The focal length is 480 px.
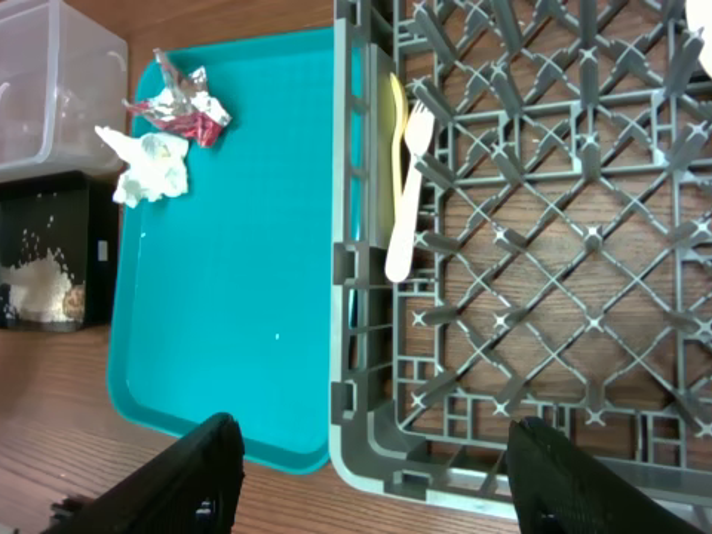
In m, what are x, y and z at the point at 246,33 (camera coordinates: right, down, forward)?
(-0.115, -0.248, 0.512)

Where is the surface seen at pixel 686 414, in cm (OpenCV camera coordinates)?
(21.7, 9.7, 30.5)

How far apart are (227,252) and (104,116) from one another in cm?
22.6

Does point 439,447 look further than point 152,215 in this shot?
No

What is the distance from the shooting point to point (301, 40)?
1.527ft

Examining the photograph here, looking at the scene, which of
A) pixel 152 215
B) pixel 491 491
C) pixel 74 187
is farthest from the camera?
pixel 74 187

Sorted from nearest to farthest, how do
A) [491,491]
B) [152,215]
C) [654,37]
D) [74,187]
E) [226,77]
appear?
[491,491]
[654,37]
[226,77]
[152,215]
[74,187]

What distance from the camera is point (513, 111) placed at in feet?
1.177

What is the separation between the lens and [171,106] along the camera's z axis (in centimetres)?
49.8

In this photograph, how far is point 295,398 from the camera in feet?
1.504

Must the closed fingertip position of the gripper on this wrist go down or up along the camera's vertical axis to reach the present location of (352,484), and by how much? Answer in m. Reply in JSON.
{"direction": "down", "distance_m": 0.110}

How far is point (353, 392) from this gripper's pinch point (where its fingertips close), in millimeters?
253

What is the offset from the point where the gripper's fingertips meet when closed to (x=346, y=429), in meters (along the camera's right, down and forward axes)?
(-0.010, 0.077, 0.236)

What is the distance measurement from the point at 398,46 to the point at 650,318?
293 millimetres

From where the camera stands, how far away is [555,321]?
1.156 feet

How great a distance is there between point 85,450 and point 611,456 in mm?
581

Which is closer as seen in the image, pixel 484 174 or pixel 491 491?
pixel 491 491

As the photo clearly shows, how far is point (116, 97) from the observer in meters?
0.572

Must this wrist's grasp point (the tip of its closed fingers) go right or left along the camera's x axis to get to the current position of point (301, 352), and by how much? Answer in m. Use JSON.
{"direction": "left", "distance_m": 0.054}

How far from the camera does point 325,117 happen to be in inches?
18.04

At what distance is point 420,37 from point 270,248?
9.32 inches

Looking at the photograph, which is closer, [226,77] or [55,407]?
[226,77]

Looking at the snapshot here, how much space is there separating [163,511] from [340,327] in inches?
10.40

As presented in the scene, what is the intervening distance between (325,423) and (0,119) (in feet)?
2.161

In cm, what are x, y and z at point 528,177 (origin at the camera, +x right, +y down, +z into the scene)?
(13.0, -6.7, 35.6)

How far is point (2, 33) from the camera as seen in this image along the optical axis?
58.9 centimetres

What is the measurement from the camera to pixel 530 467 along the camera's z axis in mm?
81
